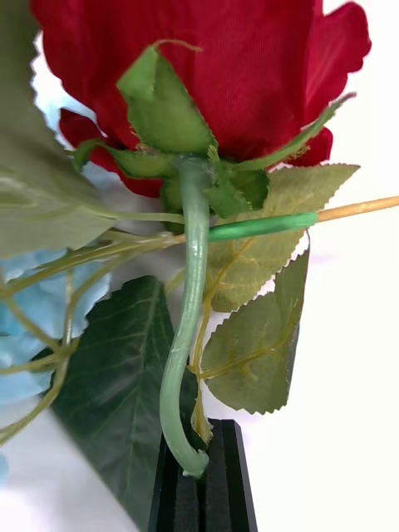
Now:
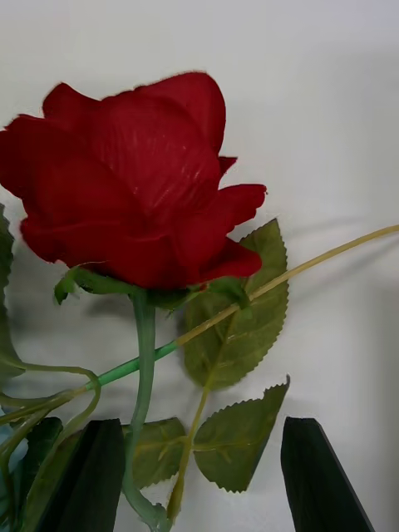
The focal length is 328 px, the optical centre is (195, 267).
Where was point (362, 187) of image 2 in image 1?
out of view
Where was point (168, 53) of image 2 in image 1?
out of view
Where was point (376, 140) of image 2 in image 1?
out of view
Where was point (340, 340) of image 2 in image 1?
out of view
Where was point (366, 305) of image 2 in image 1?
out of view
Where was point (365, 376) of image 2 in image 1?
out of view
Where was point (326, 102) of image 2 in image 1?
out of view
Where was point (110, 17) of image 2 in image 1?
out of view
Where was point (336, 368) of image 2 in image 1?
out of view
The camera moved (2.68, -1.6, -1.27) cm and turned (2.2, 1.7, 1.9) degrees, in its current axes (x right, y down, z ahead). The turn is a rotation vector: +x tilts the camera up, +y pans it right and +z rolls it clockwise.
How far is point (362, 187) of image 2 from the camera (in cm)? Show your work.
In image 1: out of view, so can't triangulate
Depth: about 16.4 cm
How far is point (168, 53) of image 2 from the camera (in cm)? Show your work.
In image 1: out of view, so can't triangulate
Depth: about 17.4 cm
